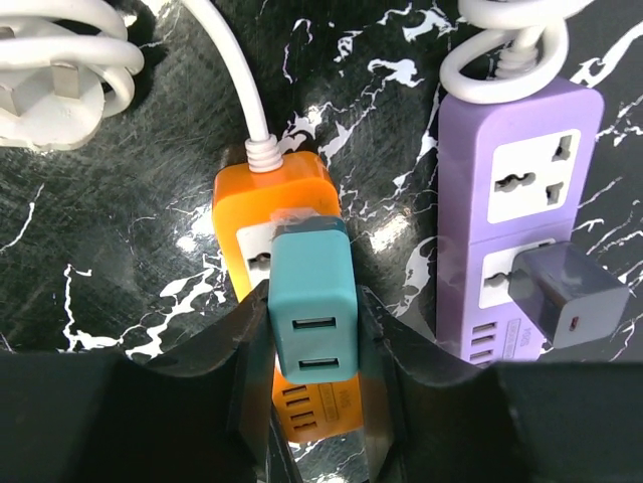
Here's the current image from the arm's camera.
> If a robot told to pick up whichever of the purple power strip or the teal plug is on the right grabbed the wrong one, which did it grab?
The teal plug
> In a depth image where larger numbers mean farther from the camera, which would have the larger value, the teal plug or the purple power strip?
The purple power strip
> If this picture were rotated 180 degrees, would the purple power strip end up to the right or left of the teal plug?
Left
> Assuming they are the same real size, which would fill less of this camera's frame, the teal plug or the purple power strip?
The purple power strip
